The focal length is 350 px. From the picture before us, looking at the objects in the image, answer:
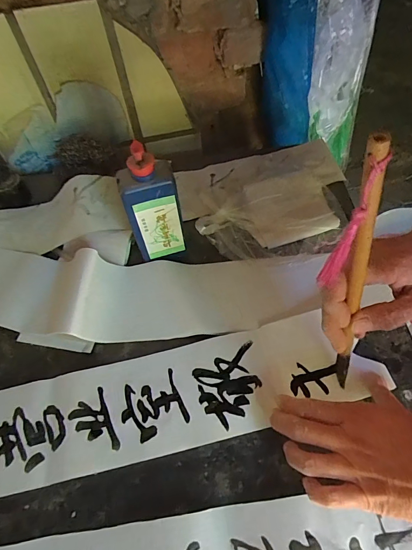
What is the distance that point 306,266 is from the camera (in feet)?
1.39

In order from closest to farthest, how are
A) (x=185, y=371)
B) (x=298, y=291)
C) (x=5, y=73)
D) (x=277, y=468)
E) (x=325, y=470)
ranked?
(x=325, y=470) → (x=277, y=468) → (x=185, y=371) → (x=298, y=291) → (x=5, y=73)

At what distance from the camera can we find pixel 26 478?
32.3 centimetres

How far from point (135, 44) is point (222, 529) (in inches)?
22.24

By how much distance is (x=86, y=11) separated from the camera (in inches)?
16.65

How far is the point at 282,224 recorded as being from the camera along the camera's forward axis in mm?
444

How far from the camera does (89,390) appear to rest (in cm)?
35.8

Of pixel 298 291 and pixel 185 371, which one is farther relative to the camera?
pixel 298 291

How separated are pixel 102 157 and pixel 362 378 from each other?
44.2 centimetres

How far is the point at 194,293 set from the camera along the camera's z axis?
415mm

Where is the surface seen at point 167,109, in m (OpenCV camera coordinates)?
(-0.061, -0.264, 0.545)

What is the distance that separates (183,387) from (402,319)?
0.21 m

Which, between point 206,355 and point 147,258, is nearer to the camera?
point 206,355

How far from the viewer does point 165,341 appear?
38.7 centimetres

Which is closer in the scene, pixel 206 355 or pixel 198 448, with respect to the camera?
pixel 198 448

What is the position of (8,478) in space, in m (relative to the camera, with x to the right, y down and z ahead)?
(-0.178, 0.183, 0.323)

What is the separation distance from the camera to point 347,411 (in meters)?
0.29

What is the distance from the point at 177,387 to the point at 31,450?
145 mm

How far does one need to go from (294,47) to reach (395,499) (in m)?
0.54

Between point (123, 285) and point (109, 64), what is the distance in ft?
1.04

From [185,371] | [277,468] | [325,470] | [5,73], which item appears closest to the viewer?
[325,470]

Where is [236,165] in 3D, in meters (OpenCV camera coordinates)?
(0.048, -0.170, 0.530)

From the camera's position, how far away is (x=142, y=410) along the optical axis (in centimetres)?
34.9
